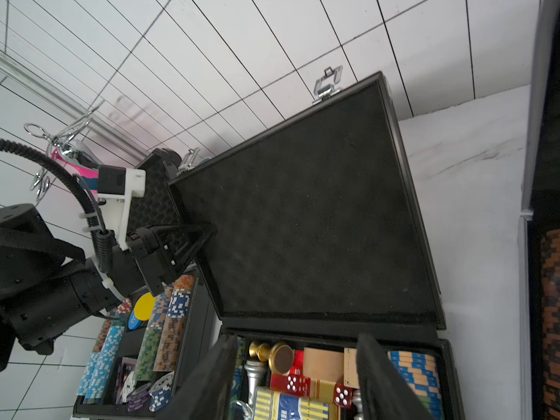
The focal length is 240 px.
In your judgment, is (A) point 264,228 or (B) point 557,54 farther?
(A) point 264,228

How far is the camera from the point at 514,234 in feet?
0.74

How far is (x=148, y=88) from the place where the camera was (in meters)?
0.52

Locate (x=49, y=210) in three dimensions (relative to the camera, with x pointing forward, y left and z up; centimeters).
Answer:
(63.5, 55.8, 0.0)

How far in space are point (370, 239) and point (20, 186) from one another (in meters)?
0.79

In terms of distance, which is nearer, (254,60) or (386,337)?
(386,337)

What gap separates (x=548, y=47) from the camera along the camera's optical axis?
0.08 metres

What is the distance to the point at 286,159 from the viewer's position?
0.23 meters

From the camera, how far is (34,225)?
0.24 metres

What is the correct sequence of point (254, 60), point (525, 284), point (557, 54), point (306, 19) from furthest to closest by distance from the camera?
1. point (254, 60)
2. point (306, 19)
3. point (525, 284)
4. point (557, 54)

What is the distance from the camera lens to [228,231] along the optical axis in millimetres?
309

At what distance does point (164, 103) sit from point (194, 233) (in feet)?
1.13

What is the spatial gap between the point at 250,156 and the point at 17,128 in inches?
27.00

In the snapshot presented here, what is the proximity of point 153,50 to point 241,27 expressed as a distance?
0.18m

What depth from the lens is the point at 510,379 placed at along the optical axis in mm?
185

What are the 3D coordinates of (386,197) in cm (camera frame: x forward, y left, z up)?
(19.1, -8.7, 1.0)

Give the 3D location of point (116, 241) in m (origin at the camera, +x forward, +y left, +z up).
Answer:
(0.294, 0.186, -0.034)

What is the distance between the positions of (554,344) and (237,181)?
29.2cm

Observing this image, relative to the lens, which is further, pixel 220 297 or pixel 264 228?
pixel 220 297

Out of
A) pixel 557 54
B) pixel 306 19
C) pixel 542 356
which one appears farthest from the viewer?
pixel 306 19

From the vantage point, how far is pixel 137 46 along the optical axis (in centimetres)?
44.0

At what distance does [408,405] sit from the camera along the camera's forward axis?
0.196 feet

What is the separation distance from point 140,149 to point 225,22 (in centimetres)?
51.7
